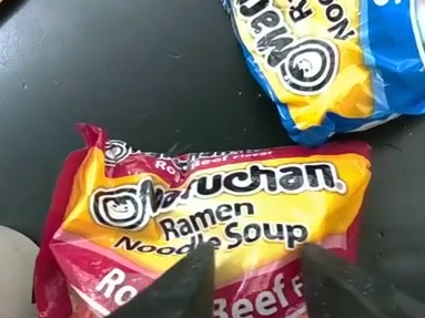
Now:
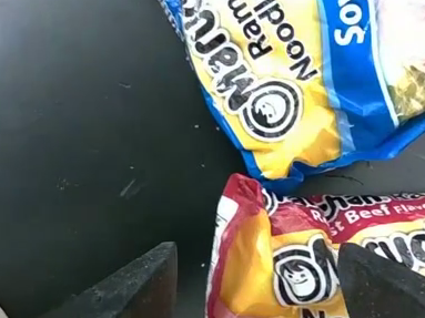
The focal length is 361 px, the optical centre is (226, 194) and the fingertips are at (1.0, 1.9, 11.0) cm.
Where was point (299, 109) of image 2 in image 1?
[334, 65]
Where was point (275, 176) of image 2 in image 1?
[308, 126]
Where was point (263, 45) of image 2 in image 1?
[304, 9]
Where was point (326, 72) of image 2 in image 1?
[363, 32]
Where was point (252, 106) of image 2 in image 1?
[289, 62]
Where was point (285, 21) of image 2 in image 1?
out of view
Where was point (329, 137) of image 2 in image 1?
[362, 93]
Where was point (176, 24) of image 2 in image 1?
out of view
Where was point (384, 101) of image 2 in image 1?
[419, 58]
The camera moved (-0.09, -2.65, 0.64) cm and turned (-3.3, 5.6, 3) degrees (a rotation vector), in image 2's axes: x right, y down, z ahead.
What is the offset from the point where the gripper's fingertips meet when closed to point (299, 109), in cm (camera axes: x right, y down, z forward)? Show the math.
Same point in image 1: (334, 65)
Lens distortion: small
With the camera's turn undone = (334, 65) rotated by (3.3, -5.6, -3) degrees = (291, 40)
Parallax in y = 40 - 109 = -69 px
Pixels from centre = 40 - 194 = -154 px
Depth = (focal length * move down - pixels from centre * move ahead) / parallax = (361 * (-2.65) - (-154) * 0.64) / (-69) = (-956.65 - (-98.56)) / (-69) = -858.09 / (-69) = 12.4 cm
Right of the camera = (x - centre x) * depth / focal length = (299 - 226) * 12.4 / 361 = 2.5 cm
Down from the camera = (y - centre y) * depth / focal length = (109 - 194) * 12.4 / 361 = -2.9 cm
Offset = (right, down, depth) - fingertips = (2.5, -2.9, 12.4) - (1.0, 1.9, 11.0) = (1.5, -4.8, 1.4) cm
Between the fingers? no
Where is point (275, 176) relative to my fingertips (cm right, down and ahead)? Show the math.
Same point in image 1: (308, 126)
Lens distortion: small
With the camera's turn undone = (308, 126) rotated by (3.3, -5.6, -3) degrees = (268, 102)
Parallax in y = 102 - 176 = -74 px
Pixels from centre = 102 - 194 = -92 px
Depth = (focal length * move down - pixels from centre * move ahead) / parallax = (361 * (-2.65) - (-92) * 0.64) / (-74) = (-956.65 - (-58.88)) / (-74) = -897.77 / (-74) = 12.1 cm
Right of the camera = (x - centre x) * depth / focal length = (275 - 226) * 12.1 / 361 = 1.6 cm
Down from the camera = (y - centre y) * depth / focal length = (176 - 194) * 12.1 / 361 = -0.6 cm
Offset = (right, down, depth) - fingertips = (1.6, -0.6, 12.1) - (1.0, 1.9, 11.0) = (0.6, -2.5, 1.1) cm
Between the fingers? no
